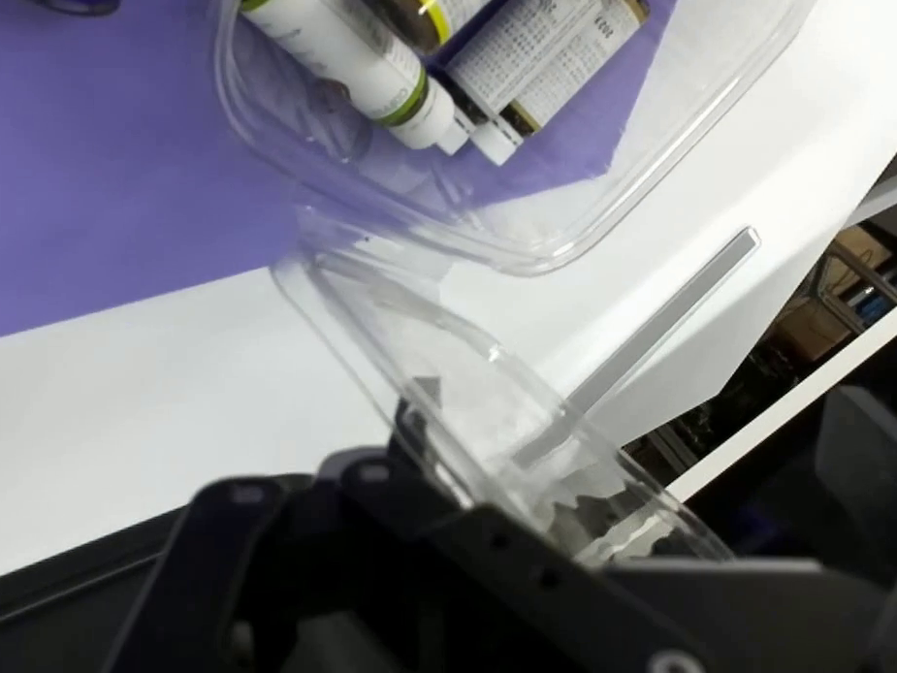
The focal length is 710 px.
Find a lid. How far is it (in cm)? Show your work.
Location: (431, 123)
Opposite edges: (406, 145), (447, 93)
Apparent size = √((447 − 406)² + (145 − 93)²) = 66 px
True size ≈ 2.1 cm
Distance from the camera = focal length × true size ÷ apparent size = 710 × 2.1 ÷ 66 = 22.6 cm
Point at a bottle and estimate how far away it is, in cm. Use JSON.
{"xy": [301, 7], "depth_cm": 17.7}
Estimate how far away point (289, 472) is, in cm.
40.7
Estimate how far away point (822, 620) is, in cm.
8.7
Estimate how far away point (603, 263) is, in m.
0.44
